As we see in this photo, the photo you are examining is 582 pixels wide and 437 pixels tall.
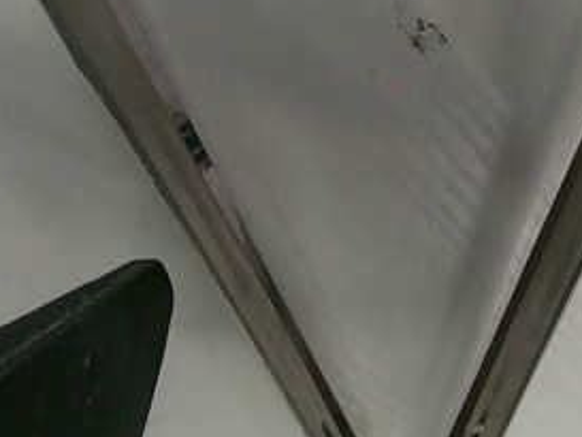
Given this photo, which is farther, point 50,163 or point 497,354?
point 497,354

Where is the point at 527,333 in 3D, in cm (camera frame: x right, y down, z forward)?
(5.5, 2.7, 18.9)

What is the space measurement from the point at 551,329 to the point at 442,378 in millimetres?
28

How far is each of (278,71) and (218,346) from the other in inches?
2.69

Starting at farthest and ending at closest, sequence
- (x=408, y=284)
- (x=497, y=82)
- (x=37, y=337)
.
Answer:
(x=408, y=284) > (x=497, y=82) > (x=37, y=337)

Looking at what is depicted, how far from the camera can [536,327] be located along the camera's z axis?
0.188m

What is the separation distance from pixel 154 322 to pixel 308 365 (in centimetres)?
5.1

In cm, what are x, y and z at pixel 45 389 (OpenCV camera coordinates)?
(-3.0, 2.1, 10.9)

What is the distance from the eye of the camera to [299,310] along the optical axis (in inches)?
7.22

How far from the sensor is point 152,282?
0.151 m

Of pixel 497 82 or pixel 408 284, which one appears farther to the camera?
pixel 408 284

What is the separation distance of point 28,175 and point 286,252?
51mm

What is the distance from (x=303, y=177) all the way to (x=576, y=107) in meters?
0.055

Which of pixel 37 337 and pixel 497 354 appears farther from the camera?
pixel 497 354

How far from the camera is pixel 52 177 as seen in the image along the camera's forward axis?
163mm

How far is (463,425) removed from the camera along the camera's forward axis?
0.207 meters

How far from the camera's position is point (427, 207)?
0.168 metres

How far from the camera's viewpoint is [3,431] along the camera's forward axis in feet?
0.326

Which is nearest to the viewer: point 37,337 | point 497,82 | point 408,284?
point 37,337

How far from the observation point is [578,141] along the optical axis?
159 mm

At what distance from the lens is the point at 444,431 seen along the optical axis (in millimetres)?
208

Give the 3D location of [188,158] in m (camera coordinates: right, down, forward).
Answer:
(-0.019, -0.011, 0.161)

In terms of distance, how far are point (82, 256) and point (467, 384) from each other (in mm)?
93
